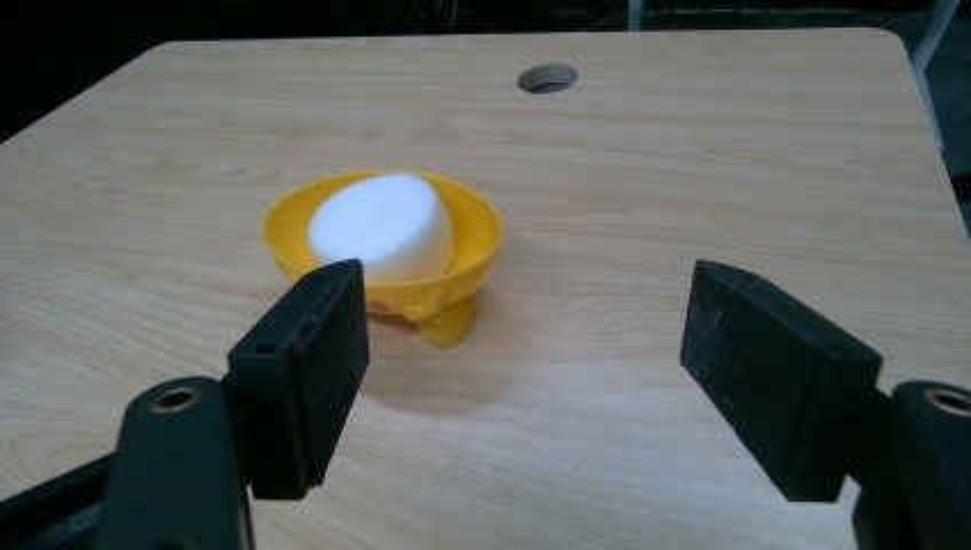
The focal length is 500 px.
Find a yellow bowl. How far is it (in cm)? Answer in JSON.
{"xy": [433, 301], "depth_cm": 21.4}
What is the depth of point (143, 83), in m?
0.557
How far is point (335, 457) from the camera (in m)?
0.219
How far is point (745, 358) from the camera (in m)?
0.082
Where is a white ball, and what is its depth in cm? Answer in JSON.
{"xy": [383, 223], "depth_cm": 22.3}
